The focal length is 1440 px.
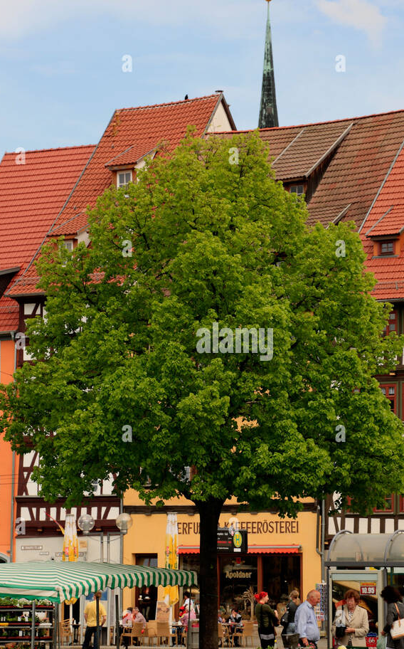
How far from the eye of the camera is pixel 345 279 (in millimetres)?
24883

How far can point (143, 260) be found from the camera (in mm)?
25132

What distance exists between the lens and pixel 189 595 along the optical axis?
43.9 m

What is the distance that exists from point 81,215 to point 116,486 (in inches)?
990

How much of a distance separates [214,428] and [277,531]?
22.3 meters

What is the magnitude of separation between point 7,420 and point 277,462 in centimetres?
624

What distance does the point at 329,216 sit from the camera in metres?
47.7

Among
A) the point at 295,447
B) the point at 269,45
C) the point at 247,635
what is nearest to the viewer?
the point at 295,447

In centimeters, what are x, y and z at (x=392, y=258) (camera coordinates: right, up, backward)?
(595, 206, -4485)

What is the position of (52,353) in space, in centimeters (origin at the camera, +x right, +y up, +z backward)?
(-273, -53, -2636)

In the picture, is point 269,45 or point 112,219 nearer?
point 112,219

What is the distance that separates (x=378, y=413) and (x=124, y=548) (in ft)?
79.5

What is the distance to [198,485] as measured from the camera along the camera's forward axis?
23710 mm

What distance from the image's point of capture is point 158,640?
4186cm

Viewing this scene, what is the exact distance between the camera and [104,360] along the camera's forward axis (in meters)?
24.4

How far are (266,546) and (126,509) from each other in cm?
513

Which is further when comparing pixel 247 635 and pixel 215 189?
pixel 247 635

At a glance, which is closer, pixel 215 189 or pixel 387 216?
pixel 215 189

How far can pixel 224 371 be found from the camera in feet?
77.3

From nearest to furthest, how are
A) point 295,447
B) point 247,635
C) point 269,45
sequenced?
point 295,447
point 247,635
point 269,45

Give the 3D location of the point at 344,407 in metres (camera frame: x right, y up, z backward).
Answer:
(2.45, -1.42, -24.54)

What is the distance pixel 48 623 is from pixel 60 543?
1031 inches

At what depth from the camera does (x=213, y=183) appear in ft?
82.5
